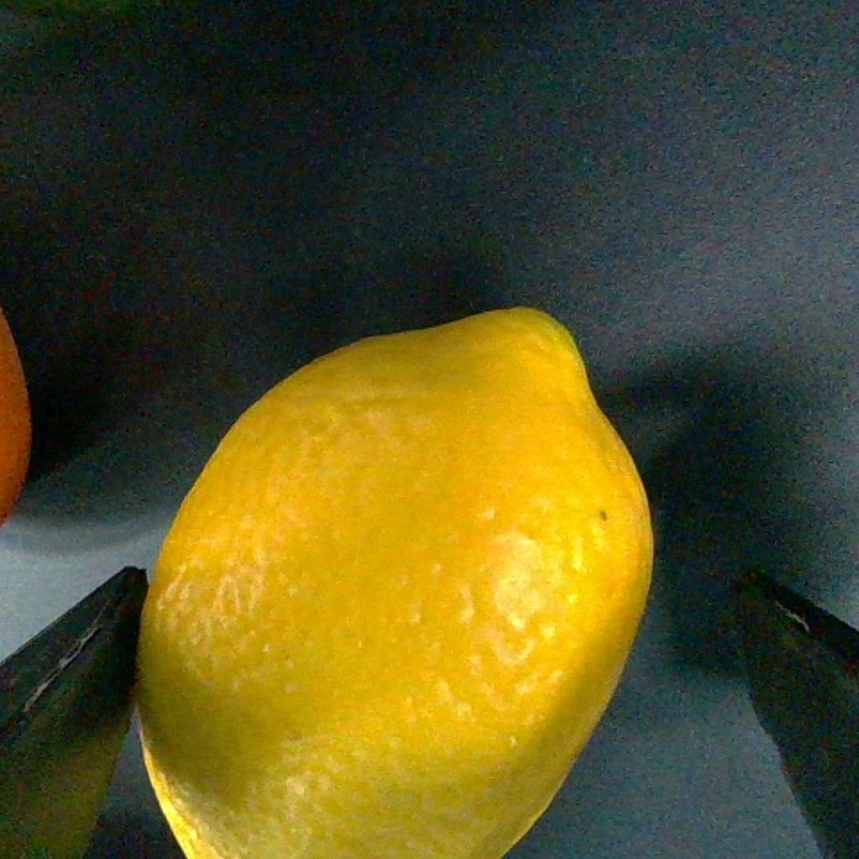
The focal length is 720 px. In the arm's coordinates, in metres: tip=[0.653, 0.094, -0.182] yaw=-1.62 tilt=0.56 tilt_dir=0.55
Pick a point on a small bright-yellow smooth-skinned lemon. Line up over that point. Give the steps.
Small bright-yellow smooth-skinned lemon: pixel (394, 611)
Where the gripper would land: (432, 597)
Gap right in the image ≈ 0.003 m
Gap up in the image ≈ 0.006 m
Image right, in the arm's axes = (cos(yaw), sin(yaw)) = (cos(-1.62), sin(-1.62)) = (-0.049, -0.999)
Image up, in the arm's axes = (-sin(yaw), cos(yaw)) = (0.999, -0.049)
Move = gap right × image right + gap up × image up = 0.003 × (-0.049, -0.999) + 0.006 × (0.999, -0.049) = (0.006, -0.003) m
Goal = tip + move = (0.653, 0.094) + (0.006, -0.003) = (0.659, 0.091) m
Distance to move = √(0.006² + (-0.003)²) = 0.007 m
Already lined up (within 0.02 m)? 0.007 < 0.02, so yes
